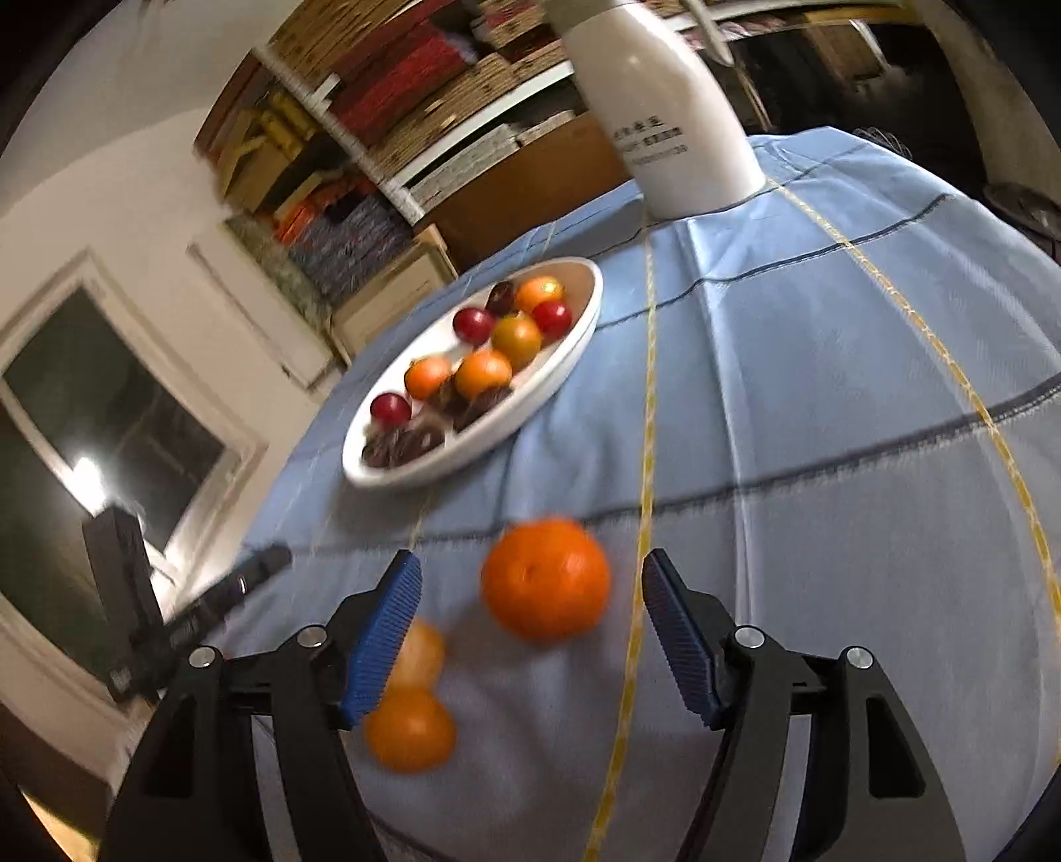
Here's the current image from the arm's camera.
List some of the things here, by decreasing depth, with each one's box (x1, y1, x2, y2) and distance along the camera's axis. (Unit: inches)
1. woven storage basket: [410, 123, 519, 211]; 38.6 in
2. brown cardboard box: [423, 113, 630, 271]; 37.6 in
3. dark brown date: [485, 280, 517, 319]; 14.7 in
4. red grape: [453, 306, 495, 347]; 14.3 in
5. red grape: [370, 392, 412, 428]; 13.2 in
6. white oval bowl: [342, 257, 603, 489]; 11.9 in
7. dark brown date: [362, 426, 405, 469]; 11.7 in
8. dark brown date: [428, 376, 468, 419]; 11.4 in
9. red grape: [532, 300, 572, 341]; 11.2 in
10. dark brown date: [393, 423, 445, 466]; 10.4 in
11. dark brown date: [454, 387, 513, 432]; 9.3 in

